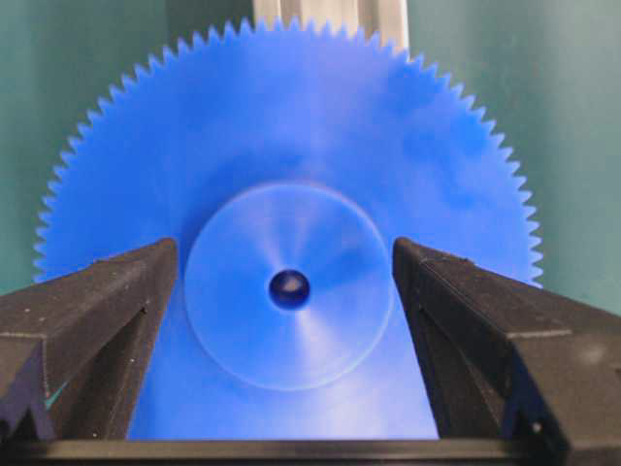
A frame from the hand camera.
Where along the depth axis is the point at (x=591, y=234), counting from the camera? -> Estimated at 26.9 cm.
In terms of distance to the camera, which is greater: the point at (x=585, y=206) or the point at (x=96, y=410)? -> I'd go with the point at (x=585, y=206).
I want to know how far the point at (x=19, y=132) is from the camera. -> Its depth is about 30.5 cm.
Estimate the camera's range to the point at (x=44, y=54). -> Maybe 30.1 cm.
